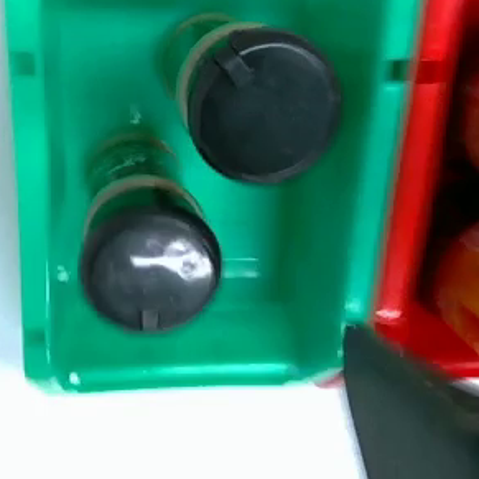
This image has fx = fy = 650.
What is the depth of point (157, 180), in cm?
20.0
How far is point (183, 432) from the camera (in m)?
0.335
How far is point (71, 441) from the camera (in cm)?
33.0
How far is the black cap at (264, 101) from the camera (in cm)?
16.1
